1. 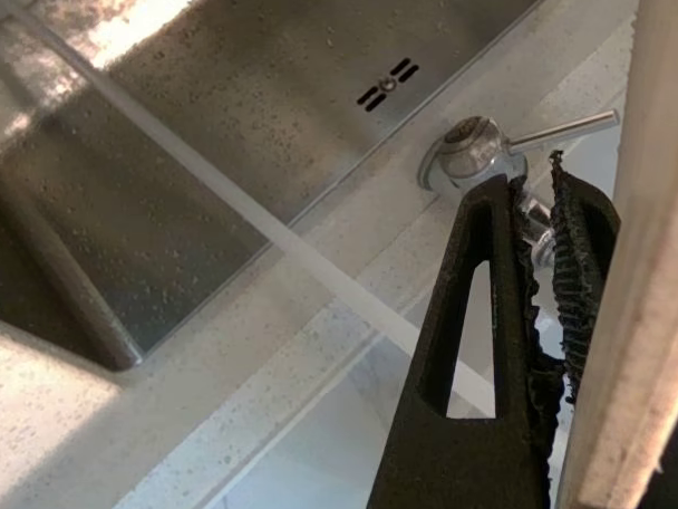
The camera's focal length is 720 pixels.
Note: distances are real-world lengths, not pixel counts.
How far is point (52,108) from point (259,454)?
11.1 inches
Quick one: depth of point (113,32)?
20.7 inches
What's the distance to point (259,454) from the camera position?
21.0 inches
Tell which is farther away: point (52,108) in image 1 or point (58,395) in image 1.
point (52,108) in image 1
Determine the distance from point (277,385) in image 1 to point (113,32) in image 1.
10.8 inches
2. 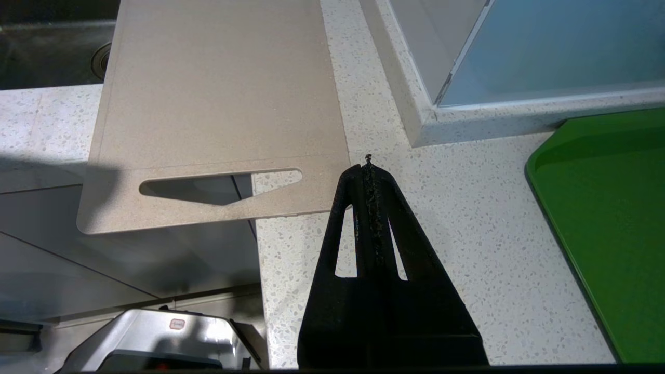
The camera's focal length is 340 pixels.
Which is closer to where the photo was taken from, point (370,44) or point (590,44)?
point (590,44)
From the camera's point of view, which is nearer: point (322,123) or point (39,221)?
point (322,123)
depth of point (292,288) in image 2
11.3 inches
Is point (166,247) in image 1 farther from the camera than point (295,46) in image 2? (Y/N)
Y
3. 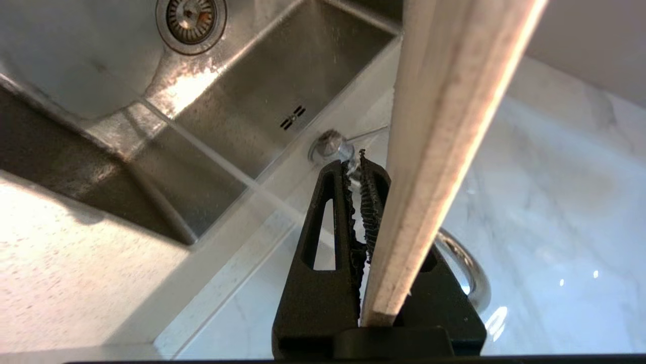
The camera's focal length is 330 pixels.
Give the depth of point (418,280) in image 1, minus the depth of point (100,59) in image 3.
5.4 inches
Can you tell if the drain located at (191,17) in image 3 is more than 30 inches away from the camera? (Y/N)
N
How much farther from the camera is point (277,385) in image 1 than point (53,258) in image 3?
9.7 inches
